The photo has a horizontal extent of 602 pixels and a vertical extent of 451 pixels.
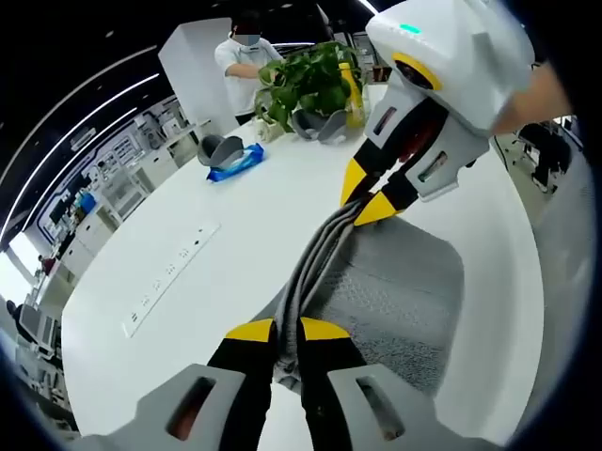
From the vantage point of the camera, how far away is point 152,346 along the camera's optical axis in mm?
208

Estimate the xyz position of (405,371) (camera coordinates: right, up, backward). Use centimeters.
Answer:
(8.1, -10.3, -9.9)

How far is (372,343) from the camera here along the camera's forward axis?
0.409ft

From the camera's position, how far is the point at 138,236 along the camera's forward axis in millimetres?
468

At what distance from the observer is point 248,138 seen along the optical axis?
75.4 cm

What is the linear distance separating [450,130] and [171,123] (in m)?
3.751

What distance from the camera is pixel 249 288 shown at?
0.806ft

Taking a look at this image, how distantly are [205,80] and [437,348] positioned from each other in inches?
132.80

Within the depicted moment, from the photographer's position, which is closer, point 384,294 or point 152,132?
point 384,294

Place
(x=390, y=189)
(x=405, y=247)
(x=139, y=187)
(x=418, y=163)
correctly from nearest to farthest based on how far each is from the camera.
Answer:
(x=418, y=163), (x=390, y=189), (x=405, y=247), (x=139, y=187)

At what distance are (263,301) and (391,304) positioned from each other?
5.78 inches

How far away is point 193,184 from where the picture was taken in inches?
22.73

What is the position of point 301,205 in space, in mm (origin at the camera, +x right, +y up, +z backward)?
(12, 40, -337)

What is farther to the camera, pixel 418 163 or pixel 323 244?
pixel 323 244

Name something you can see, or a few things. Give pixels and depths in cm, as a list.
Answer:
- towel (395, 292): 15.3 cm
- counter (215, 255): 31.0 cm

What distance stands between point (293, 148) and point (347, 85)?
0.248 meters

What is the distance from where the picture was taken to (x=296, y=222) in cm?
30.9

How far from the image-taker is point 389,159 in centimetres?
14.3
